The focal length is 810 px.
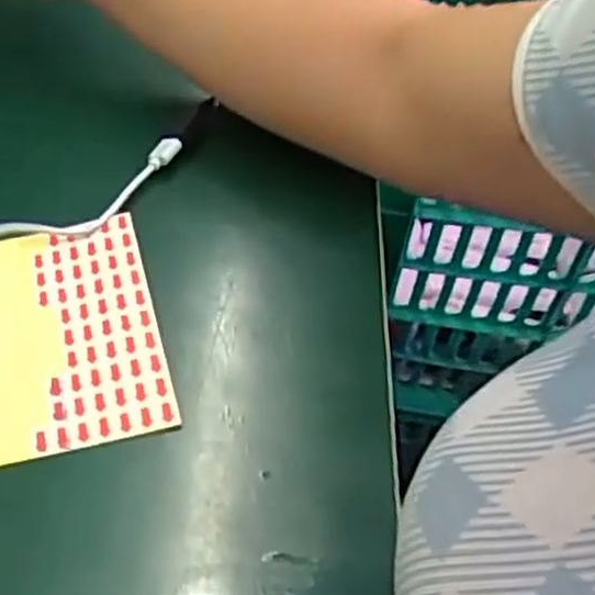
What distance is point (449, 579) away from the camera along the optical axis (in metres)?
0.26

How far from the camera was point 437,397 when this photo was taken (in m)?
0.76

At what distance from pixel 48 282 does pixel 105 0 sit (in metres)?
0.16

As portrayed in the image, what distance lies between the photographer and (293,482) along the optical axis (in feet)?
1.12

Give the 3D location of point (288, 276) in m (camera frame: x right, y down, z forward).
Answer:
(-0.006, -0.011, 0.397)

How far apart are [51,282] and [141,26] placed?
147 mm

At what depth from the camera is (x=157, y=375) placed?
35.8 cm

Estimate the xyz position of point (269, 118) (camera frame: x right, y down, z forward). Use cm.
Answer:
(-1.5, -9.3, 41.7)

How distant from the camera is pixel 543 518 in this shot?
24.3 centimetres

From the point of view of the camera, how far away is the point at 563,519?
0.24 m

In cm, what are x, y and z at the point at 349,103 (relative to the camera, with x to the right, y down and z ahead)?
(2.4, -9.4, 39.3)

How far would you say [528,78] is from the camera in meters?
0.29

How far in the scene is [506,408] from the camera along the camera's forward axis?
276 mm

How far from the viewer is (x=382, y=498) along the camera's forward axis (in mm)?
340

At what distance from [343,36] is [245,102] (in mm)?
60

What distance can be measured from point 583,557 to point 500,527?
0.086 ft
